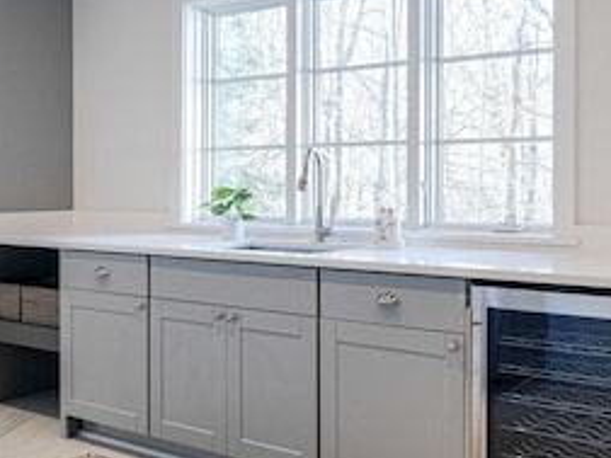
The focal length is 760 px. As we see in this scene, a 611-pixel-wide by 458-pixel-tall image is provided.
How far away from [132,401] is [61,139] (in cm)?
183

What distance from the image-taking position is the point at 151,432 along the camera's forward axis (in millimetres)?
3293

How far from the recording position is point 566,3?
8.51ft

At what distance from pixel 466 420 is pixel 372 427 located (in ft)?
1.22

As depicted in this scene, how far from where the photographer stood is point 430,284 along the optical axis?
2.36 metres

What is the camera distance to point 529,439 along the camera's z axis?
2194 mm

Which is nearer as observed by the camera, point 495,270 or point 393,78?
point 495,270

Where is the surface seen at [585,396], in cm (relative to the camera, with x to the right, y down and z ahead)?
(80, 48, 207)

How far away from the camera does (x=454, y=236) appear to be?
3054 mm

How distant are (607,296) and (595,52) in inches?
40.7

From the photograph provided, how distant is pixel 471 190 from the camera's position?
10.1ft

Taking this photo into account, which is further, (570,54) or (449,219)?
(449,219)

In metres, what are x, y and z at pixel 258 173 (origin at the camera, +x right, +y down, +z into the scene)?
(-0.21, -0.28, 3.88)

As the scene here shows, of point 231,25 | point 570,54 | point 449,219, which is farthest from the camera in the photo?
point 231,25

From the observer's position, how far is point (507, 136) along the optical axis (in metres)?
2.93

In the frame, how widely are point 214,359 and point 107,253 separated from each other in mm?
739

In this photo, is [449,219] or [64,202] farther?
[64,202]

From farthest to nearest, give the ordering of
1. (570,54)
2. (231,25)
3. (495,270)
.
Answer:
(231,25) → (570,54) → (495,270)

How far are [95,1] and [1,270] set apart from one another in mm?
1528

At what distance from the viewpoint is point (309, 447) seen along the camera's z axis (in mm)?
2726

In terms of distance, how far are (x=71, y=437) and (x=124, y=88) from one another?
70.6 inches

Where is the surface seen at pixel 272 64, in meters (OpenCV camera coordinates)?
(-0.14, -0.82, 3.80)

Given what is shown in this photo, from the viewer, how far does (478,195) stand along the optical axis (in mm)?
3041
